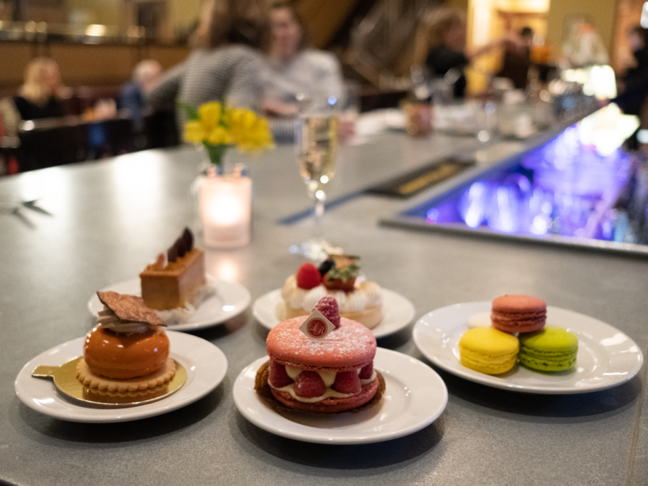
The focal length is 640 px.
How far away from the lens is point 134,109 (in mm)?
5708

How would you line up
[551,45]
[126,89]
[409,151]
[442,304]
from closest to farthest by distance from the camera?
[442,304]
[409,151]
[126,89]
[551,45]

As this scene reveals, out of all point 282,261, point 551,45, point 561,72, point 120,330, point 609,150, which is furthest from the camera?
point 551,45

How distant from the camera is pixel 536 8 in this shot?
1466 cm

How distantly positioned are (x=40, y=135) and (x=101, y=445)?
206 centimetres

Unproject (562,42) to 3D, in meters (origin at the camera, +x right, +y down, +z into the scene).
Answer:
(3.92, -3.30, 10.47)

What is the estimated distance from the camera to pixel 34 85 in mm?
5258

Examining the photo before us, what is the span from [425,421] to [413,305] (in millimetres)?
417

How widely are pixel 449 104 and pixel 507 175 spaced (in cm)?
137

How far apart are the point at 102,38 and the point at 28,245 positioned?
22.6 ft

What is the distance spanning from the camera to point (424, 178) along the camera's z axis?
2049 millimetres

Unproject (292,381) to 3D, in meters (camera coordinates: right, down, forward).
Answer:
(-0.03, 0.15, 0.68)

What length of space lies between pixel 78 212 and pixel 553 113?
2594mm

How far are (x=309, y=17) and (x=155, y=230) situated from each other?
9298mm

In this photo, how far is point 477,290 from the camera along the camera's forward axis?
44.3 inches

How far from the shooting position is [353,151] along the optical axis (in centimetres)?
256

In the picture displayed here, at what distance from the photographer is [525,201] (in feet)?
7.06

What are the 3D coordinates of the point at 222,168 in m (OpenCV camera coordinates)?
(-0.23, -0.17, 1.42)

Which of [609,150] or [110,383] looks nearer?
[110,383]

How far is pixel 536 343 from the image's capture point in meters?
0.77

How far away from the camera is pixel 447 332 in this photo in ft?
2.85

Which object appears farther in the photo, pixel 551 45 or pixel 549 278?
pixel 551 45

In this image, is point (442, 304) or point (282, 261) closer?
point (442, 304)
